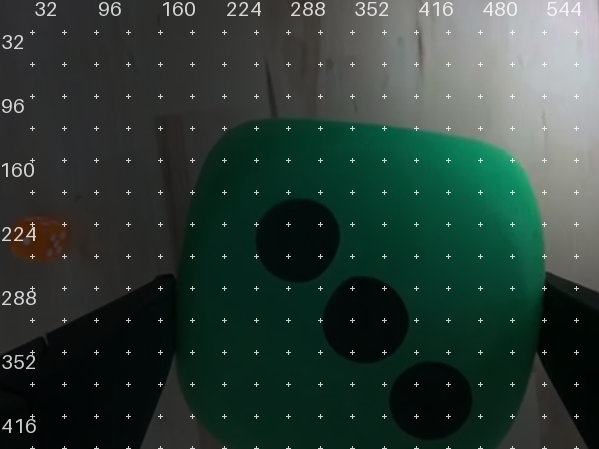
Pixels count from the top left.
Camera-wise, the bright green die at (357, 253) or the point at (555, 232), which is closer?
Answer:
The bright green die at (357, 253).
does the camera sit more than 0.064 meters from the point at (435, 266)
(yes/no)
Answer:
Yes.
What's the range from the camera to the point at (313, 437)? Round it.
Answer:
About 0.10 meters.
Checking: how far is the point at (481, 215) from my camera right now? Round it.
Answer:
About 0.09 meters.
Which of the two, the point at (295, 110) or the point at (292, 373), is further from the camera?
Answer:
The point at (295, 110).
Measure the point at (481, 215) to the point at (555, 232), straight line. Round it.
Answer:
About 0.09 meters.
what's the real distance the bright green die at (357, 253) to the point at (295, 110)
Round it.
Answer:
About 0.09 meters.
